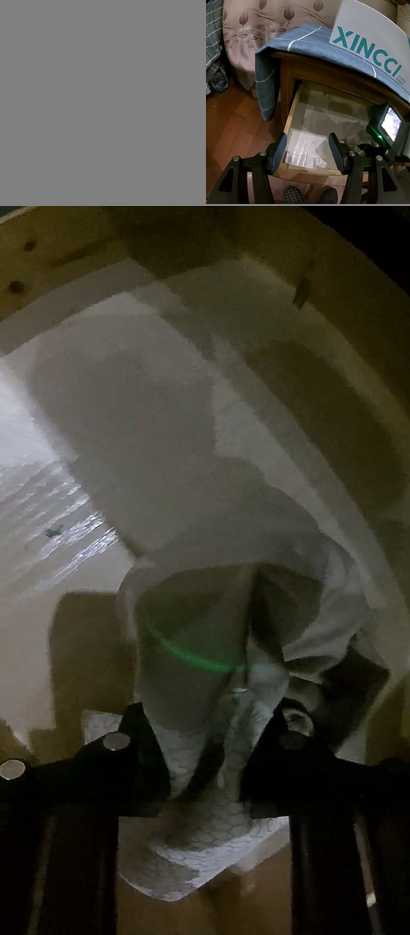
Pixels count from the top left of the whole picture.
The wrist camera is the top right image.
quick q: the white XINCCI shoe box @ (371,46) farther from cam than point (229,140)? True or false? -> False
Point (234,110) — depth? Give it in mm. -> Somewhere near 530 mm.
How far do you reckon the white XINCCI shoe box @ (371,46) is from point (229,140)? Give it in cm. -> 73.6 cm or so.
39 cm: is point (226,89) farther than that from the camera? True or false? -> True
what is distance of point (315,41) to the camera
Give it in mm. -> The depth is 154 mm.
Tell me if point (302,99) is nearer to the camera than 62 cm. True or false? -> True
